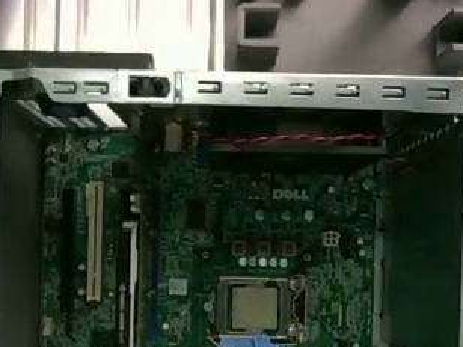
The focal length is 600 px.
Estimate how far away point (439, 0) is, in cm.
45.2
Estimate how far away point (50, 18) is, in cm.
45.2
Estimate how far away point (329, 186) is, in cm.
43.3
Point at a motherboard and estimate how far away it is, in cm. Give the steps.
Pixel: (175, 251)
Edges: (43, 288), (373, 298)
Size in the image = √((373 − 43)² + (298 − 288)²) = 330 px
True size ≈ 24.3 cm
Depth = focal length × true size / size in the image = 600 × 24.3 / 330 = 44.2 cm
